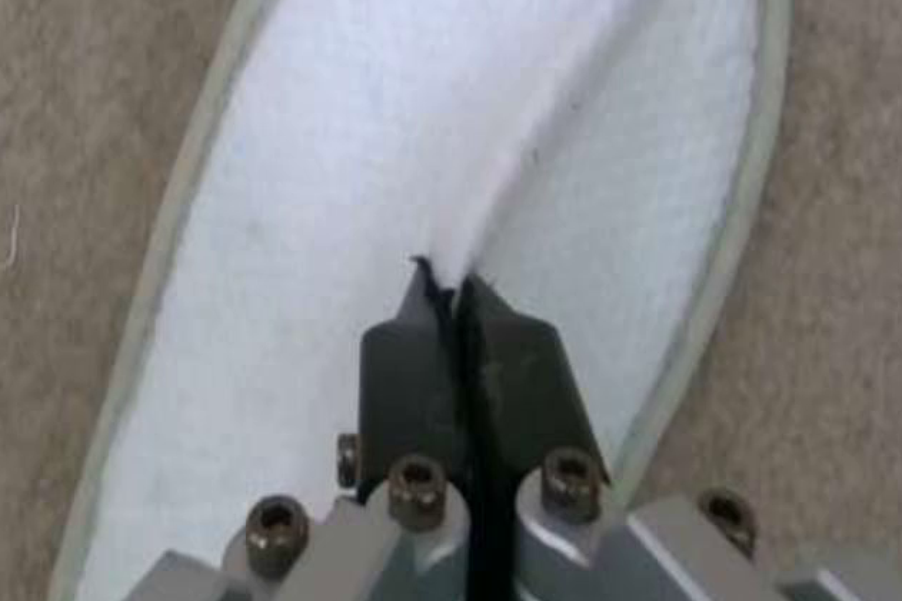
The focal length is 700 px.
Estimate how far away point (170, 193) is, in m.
0.193
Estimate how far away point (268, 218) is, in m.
0.183
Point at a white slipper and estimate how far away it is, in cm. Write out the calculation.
Pixel: (499, 62)
Edge pixels: (168, 183), (705, 340)
Size in the image = √((705 − 168)² + (340 − 183)²) = 559 px
Actual size ≈ 14.1 cm
Distance = focal length × actual size ÷ size in the image = 700 × 14.1 ÷ 559 = 17.7 cm
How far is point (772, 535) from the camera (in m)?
0.145
